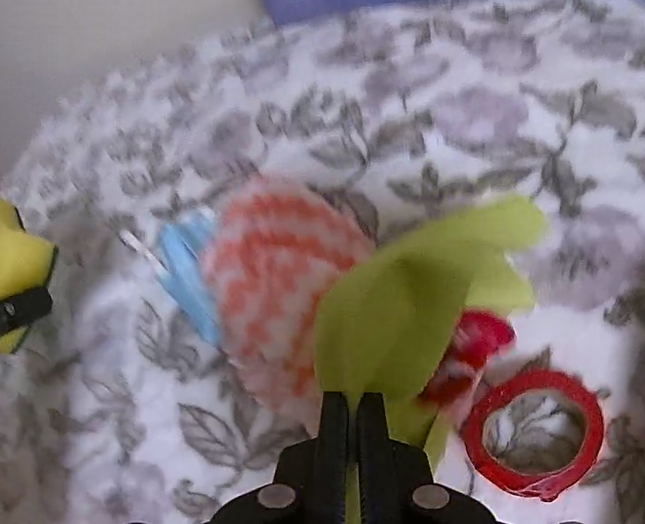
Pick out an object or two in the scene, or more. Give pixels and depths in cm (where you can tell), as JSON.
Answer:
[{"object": "lime-green cloth", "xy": [398, 325]}, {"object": "red tape roll", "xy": [534, 431], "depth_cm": 17.4}, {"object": "light blue face mask", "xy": [186, 272], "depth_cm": 26.4}, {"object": "orange-and-white striped cloth", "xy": [277, 280], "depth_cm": 20.6}]

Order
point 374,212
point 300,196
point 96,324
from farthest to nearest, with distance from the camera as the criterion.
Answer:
1. point 96,324
2. point 374,212
3. point 300,196

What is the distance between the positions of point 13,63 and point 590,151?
3.096 feet

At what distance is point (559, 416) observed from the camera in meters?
0.17

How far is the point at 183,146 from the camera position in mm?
401

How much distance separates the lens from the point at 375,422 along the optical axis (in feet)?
0.34

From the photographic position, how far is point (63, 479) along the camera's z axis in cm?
27.0

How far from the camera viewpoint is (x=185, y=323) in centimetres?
29.0

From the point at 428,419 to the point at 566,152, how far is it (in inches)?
6.69

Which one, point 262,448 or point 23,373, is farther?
point 23,373

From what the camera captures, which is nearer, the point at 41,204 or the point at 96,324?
the point at 96,324

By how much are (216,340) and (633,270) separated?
223 mm

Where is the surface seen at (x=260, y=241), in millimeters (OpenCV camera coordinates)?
(-30, -10, 225)

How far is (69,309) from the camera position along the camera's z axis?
0.36 m

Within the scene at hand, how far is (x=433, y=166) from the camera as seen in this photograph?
0.27 metres

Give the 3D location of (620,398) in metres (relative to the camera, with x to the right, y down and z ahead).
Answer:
(0.128, 0.058, 0.163)

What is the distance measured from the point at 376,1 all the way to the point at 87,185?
35.0 cm

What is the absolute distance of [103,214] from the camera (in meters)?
0.41
